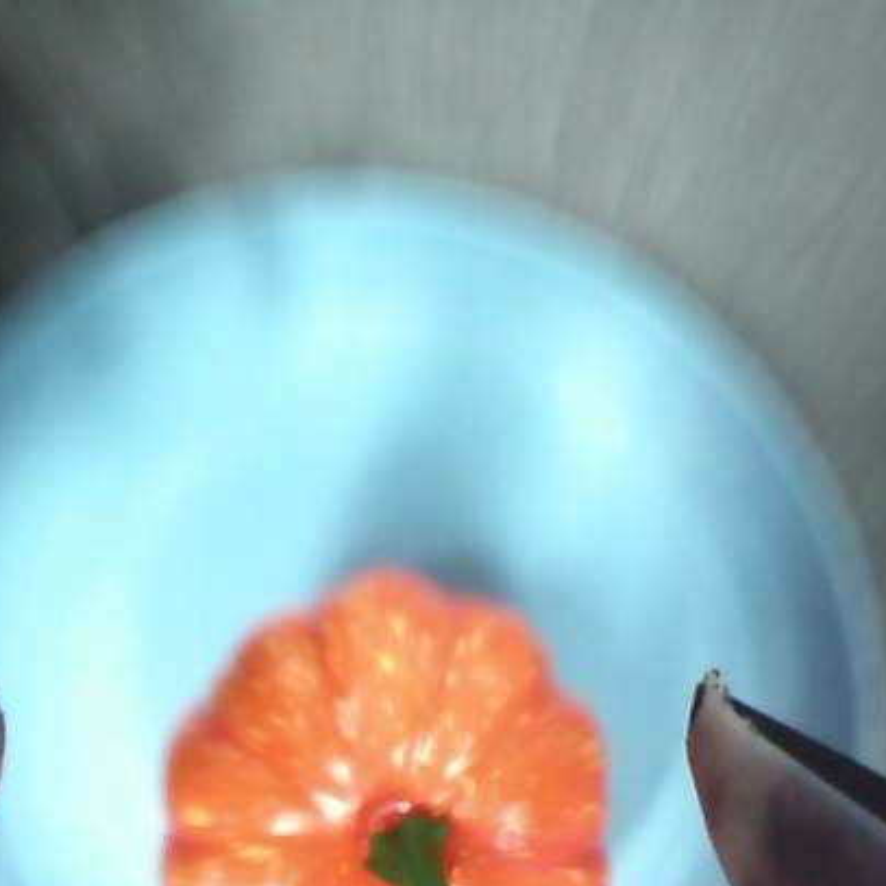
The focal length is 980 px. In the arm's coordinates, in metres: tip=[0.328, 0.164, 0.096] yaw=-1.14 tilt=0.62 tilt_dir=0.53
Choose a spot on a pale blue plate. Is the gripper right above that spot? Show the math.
Pale blue plate: at (288, 392)
Going straight down, the gripper lands at: (357, 716)
Gap right in the image ≈ -0.020 m
Gap up in the image ≈ 0.074 m
Image right, in the arm's axes = (cos(yaw), sin(yaw)) = (cos(-1.14), sin(-1.14)) = (0.418, -0.909)
Image up, in the arm's axes = (-sin(yaw), cos(yaw)) = (0.909, 0.418)
Move = gap right × image right + gap up × image up = -0.020 × (0.418, -0.909) + 0.074 × (0.909, 0.418) = (0.059, 0.049) m
Goal = tip + move = (0.328, 0.164) + (0.059, 0.049) = (0.387, 0.213) m
Distance to move = √(0.059² + 0.049²) = 0.077 m
Lined up (within 0.02 m)? 0.077 ≥ 0.02, so no
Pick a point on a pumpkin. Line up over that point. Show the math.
Pumpkin: at (384, 797)
Going straight down, the gripper lands at: (357, 716)
Gap right in the image ≈ 0.004 m
Gap up in the image ≈ -0.012 m
Image right, in the arm's axes = (cos(yaw), sin(yaw)) = (cos(-1.14), sin(-1.14)) = (0.418, -0.909)
Image up, in the arm's axes = (-sin(yaw), cos(yaw)) = (0.909, 0.418)
Move = gap right × image right + gap up × image up = 0.004 × (0.418, -0.909) + (-0.012) × (0.909, 0.418) = (-0.009, -0.009) m
Goal = tip + move = (0.328, 0.164) + (-0.009, -0.009) = (0.319, 0.155) m
Distance to move = √((-0.009)² + (-0.009)²) = 0.013 m
Lined up to begin with (within 0.02 m)? 0.013 < 0.02, so yes
